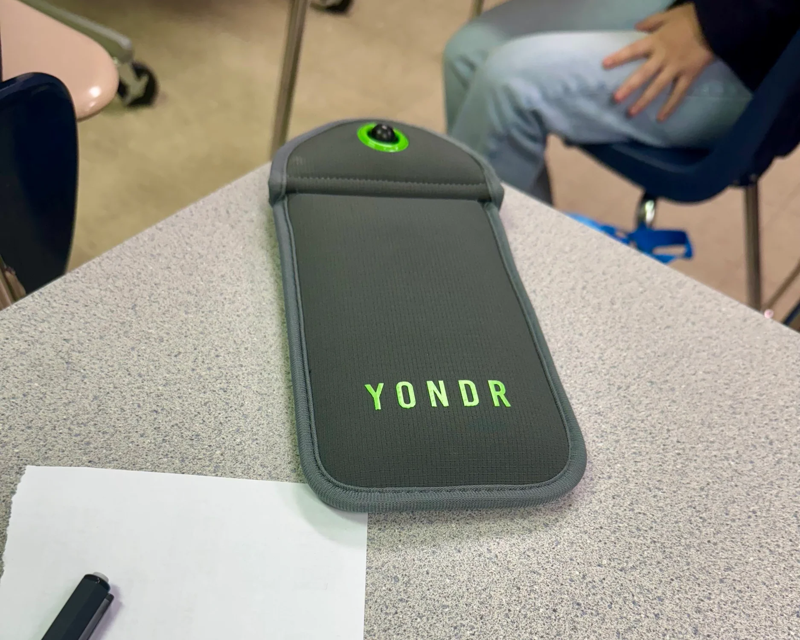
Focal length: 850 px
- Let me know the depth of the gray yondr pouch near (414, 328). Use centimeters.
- 36.6 cm
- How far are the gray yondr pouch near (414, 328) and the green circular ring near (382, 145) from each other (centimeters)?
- 11.3 cm
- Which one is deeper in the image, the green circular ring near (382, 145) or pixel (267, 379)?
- The green circular ring near (382, 145)
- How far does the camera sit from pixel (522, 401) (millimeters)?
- 354 mm
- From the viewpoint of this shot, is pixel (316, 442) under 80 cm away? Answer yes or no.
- Yes
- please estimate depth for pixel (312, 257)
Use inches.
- 15.2 in
